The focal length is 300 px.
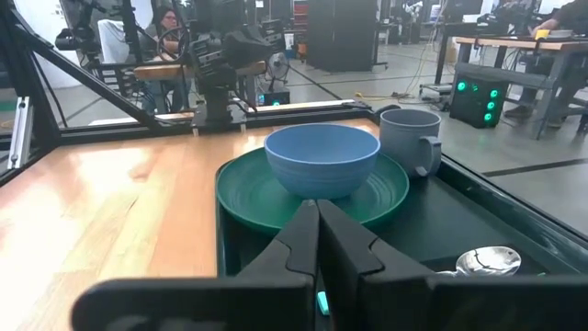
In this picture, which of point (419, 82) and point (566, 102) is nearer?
point (566, 102)

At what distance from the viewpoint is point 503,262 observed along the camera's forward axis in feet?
0.945

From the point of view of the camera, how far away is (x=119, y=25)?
2.139 metres

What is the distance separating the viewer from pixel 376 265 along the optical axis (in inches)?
2.41

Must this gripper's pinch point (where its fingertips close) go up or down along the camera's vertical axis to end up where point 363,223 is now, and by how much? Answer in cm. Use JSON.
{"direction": "down", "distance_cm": 4.2}

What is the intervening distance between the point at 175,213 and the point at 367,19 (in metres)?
5.571

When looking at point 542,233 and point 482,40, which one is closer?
point 542,233

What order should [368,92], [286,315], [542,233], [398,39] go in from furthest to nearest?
[398,39], [368,92], [542,233], [286,315]

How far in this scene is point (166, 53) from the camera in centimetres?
201.7

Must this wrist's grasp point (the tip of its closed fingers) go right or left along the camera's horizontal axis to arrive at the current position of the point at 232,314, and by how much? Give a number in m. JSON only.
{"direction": "left", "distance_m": 0.018}

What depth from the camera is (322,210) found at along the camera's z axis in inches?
3.65

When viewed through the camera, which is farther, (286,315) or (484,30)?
(484,30)

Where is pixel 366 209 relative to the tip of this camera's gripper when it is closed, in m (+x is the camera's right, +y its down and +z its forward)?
(0.080, 0.038, 0.263)

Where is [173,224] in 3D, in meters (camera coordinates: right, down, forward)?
(-0.152, 0.077, 0.376)

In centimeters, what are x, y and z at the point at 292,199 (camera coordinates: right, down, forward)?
(-0.1, 4.8, 40.6)

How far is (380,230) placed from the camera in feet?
1.151

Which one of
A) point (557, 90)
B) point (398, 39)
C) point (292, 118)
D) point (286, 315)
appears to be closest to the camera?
point (286, 315)

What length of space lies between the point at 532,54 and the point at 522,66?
270 mm

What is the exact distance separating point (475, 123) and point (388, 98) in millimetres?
1049

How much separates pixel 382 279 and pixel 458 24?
174.77 inches

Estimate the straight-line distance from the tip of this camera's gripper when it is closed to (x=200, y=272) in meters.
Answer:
0.238

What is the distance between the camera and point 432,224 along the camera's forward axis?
0.357 metres

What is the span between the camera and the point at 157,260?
319 millimetres

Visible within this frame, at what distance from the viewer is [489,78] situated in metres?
3.057

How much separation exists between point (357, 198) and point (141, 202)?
0.303 metres

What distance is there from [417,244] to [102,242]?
0.361 metres

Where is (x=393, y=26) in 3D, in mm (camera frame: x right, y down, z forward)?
(1761, -2409, 5226)
